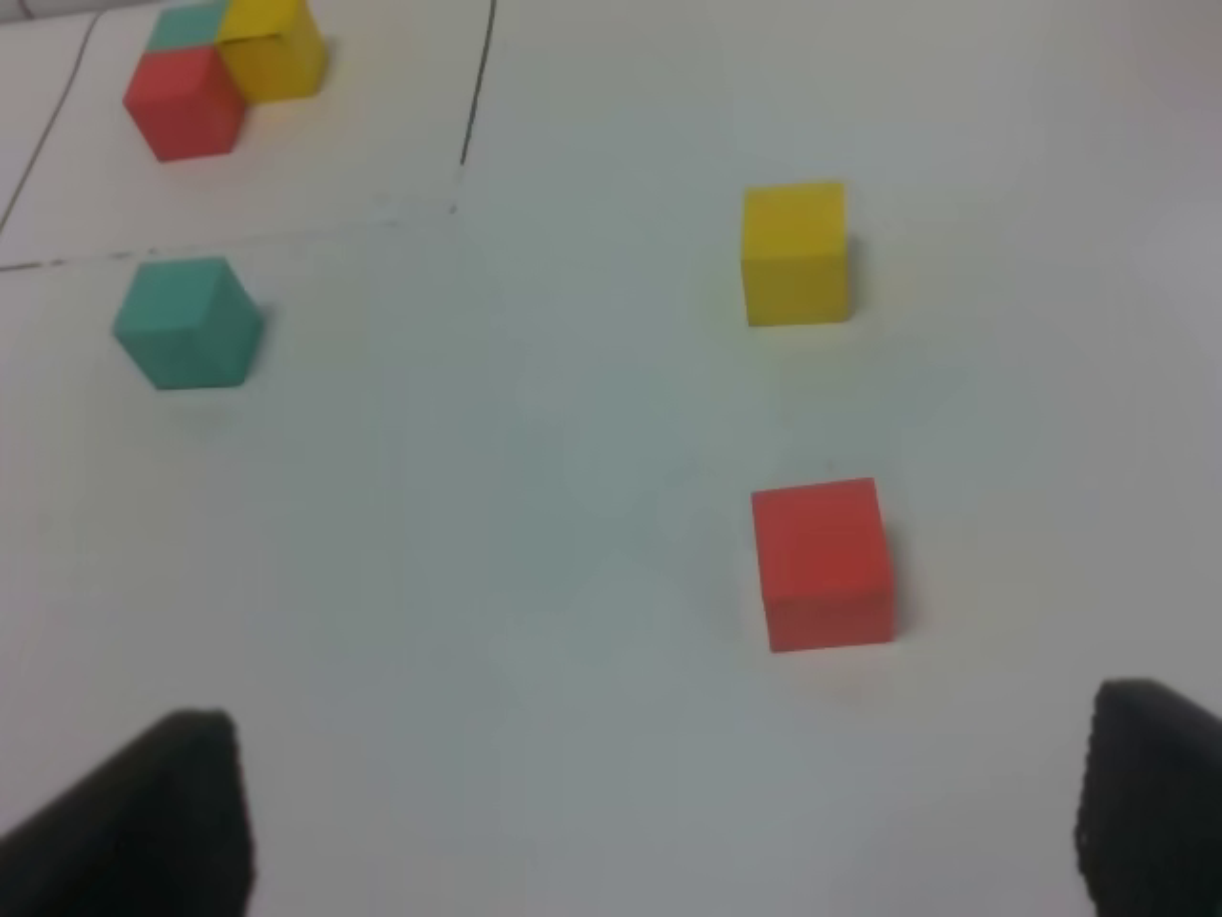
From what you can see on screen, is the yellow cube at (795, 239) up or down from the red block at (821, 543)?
Up
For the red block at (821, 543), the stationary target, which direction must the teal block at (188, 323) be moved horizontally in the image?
Right
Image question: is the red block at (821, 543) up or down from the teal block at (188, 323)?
Down
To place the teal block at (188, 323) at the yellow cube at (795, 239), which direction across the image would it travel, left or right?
Right
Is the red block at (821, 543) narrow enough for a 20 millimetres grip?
No
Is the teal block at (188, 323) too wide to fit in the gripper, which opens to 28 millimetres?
Yes
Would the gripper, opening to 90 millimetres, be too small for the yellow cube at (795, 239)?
No
